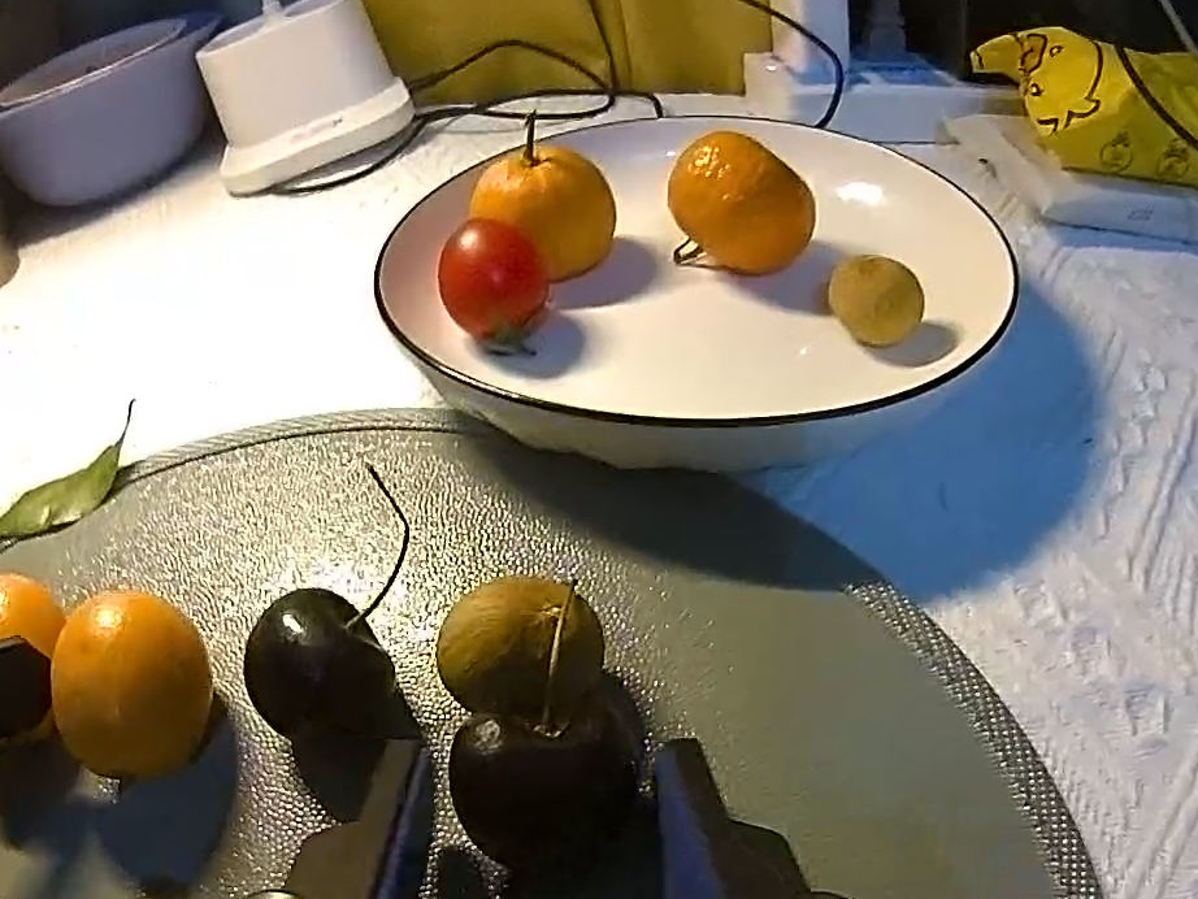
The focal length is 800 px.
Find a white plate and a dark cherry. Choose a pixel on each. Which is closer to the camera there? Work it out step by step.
White plate: at (655, 361), depth ≈ 20.3 cm
Dark cherry: at (539, 795), depth ≈ 11.2 cm
Compare the depths: 11.2 < 20.3
Answer: dark cherry
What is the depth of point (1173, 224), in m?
0.22
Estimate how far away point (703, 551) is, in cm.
16.3
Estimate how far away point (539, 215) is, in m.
0.21
